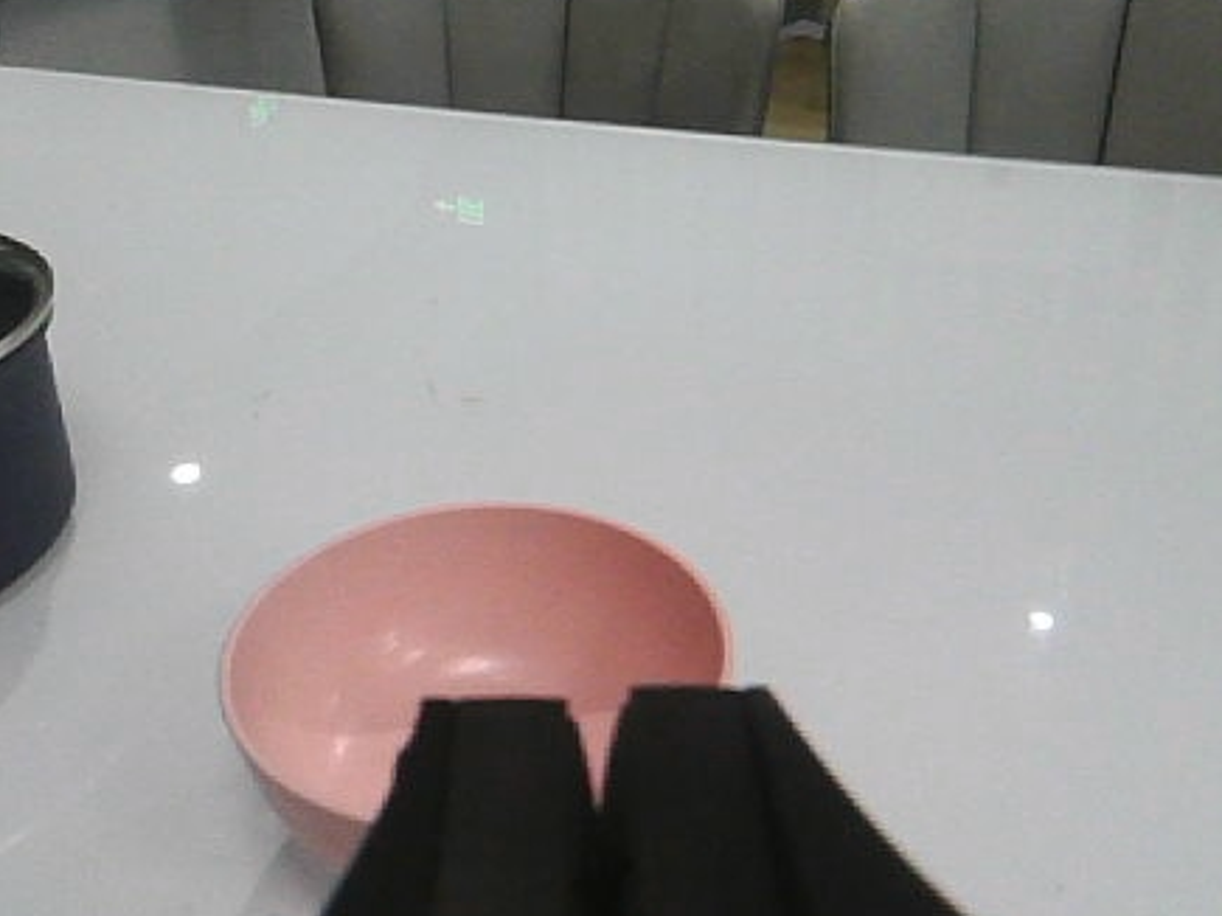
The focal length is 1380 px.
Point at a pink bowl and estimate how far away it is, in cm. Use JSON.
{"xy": [476, 599], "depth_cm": 42.8}
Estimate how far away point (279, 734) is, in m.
0.37
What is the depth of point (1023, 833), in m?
0.39
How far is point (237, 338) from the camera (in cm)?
66.4
